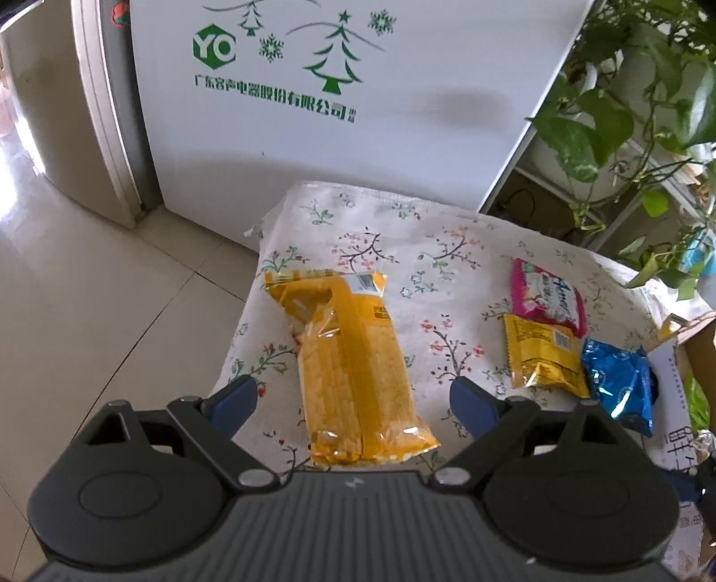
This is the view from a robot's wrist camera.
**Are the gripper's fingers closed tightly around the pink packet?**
No, the pink packet is not between the gripper's fingers.

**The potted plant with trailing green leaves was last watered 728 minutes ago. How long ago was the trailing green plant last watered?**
728 minutes ago

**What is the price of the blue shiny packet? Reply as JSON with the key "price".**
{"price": "can't tell from the photo"}

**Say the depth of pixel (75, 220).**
roughly 558 millimeters

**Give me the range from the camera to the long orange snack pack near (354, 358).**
roughly 171 millimeters

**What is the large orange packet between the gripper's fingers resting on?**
It is resting on a white cloth with a floral pattern.

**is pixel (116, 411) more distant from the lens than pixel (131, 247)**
no

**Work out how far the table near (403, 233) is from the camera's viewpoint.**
roughly 297 millimeters

